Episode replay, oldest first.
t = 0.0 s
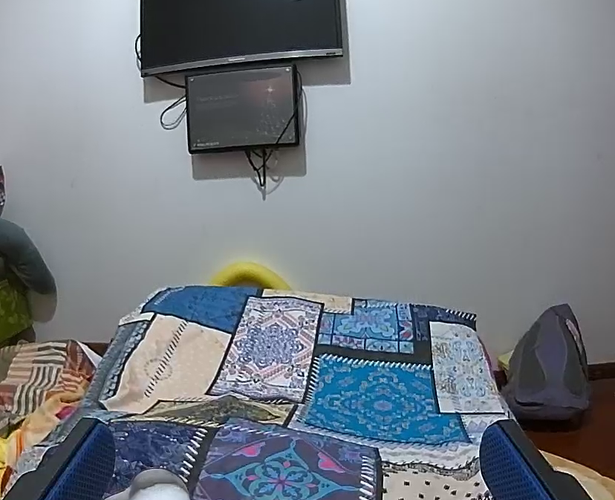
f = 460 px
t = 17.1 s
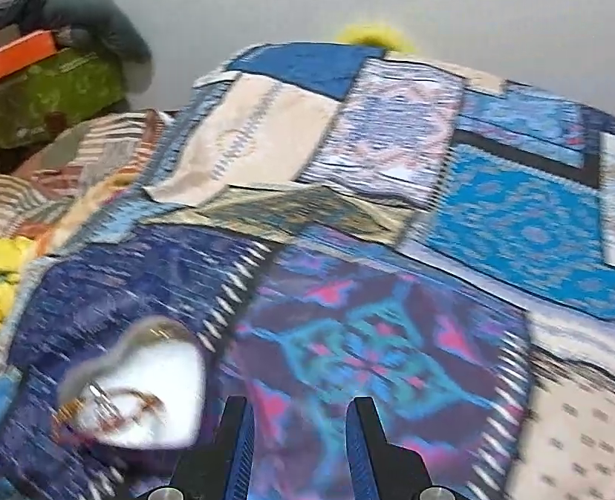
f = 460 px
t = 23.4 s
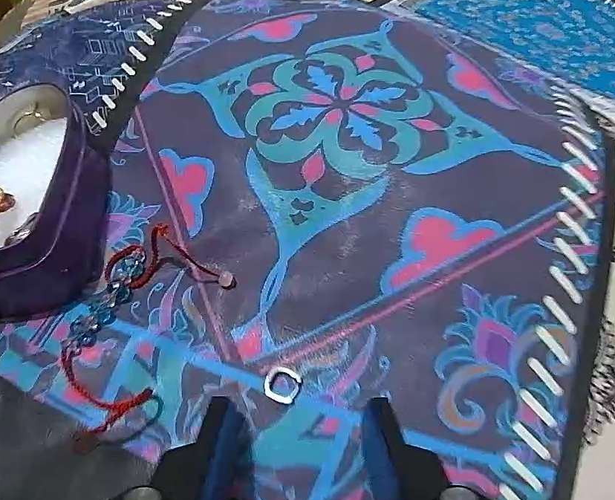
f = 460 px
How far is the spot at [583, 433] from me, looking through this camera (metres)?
Depth: 0.11 metres.
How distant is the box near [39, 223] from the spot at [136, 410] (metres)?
Just about 0.06 metres.
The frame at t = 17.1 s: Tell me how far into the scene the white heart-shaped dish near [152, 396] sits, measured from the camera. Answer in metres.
0.25 metres from the camera.
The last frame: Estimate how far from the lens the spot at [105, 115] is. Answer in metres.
The camera is 0.19 metres from the spot at [105, 115].
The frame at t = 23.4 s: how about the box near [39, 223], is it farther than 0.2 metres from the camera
no
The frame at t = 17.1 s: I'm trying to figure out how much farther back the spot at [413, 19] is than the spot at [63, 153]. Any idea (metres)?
By about 0.19 metres.
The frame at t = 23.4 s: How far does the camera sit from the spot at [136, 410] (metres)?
0.12 metres from the camera.
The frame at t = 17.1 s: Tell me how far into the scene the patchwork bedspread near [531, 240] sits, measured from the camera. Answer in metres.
It's roughly 0.48 metres from the lens.
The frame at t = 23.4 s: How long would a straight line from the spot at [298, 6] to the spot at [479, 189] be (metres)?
Around 0.13 metres, point to point.
